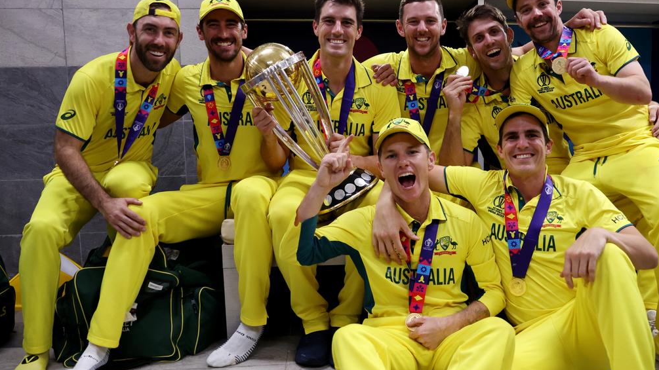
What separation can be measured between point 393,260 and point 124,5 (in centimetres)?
276

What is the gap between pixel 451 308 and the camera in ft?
6.89

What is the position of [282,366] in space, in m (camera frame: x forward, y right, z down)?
(2.49, -0.21, 0.81)

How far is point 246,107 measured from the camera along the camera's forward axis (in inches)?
113

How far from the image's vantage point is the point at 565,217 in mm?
2072

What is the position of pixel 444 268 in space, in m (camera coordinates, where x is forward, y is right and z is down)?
(2.10, 0.44, 0.32)

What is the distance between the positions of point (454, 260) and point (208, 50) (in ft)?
5.41

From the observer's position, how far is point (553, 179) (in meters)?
2.16

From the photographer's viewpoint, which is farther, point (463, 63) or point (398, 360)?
point (463, 63)

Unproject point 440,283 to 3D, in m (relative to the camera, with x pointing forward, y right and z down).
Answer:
(2.10, 0.43, 0.38)

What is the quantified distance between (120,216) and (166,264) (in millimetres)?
380

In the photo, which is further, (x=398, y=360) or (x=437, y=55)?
(x=437, y=55)

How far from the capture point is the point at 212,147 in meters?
2.94

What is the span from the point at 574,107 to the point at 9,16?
142 inches

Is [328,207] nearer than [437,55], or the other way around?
[328,207]

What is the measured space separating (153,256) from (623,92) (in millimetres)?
2334

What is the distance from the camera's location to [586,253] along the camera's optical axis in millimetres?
1698

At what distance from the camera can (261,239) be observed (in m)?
2.60

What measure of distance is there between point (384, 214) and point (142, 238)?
3.79ft

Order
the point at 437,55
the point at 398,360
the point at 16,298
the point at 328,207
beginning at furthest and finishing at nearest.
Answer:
the point at 16,298
the point at 437,55
the point at 328,207
the point at 398,360

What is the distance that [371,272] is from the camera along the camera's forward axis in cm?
215

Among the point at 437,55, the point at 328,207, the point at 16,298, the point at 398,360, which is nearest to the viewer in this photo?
the point at 398,360

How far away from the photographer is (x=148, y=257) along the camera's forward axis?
8.51ft
